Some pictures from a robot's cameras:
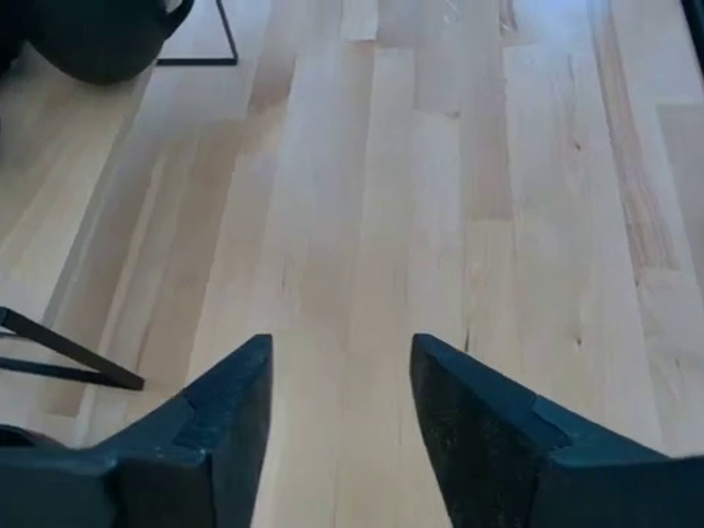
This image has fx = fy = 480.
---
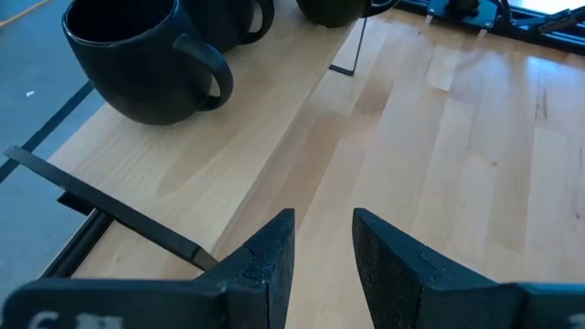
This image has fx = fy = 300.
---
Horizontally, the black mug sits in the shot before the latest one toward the left.
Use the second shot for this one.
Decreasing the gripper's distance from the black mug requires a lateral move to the left.
